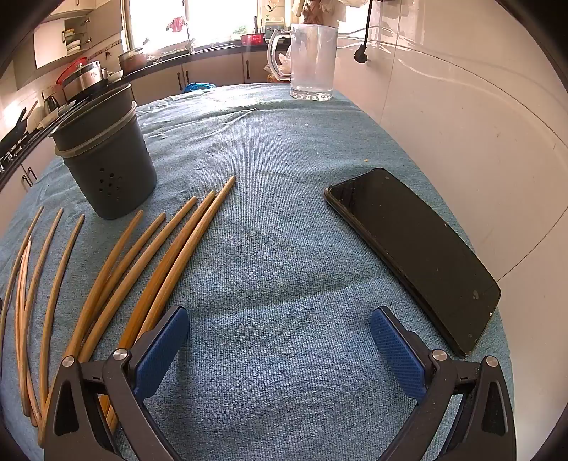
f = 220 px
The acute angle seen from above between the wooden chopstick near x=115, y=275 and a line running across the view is 70 deg.
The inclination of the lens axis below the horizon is 51 deg.
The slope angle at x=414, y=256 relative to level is 3 deg.
